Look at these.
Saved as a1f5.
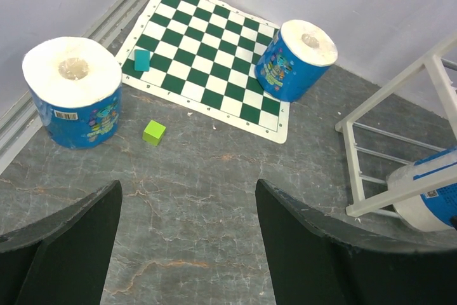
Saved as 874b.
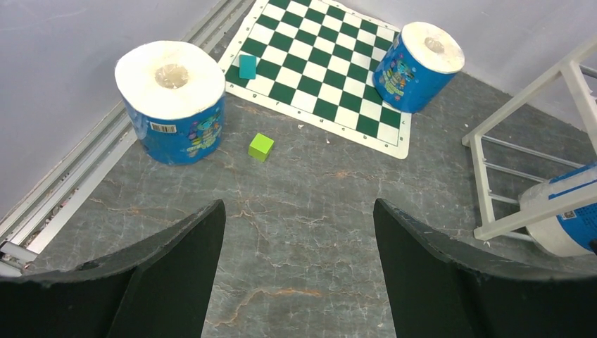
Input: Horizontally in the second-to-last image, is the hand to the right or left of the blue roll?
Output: left
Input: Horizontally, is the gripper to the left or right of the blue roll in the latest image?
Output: left
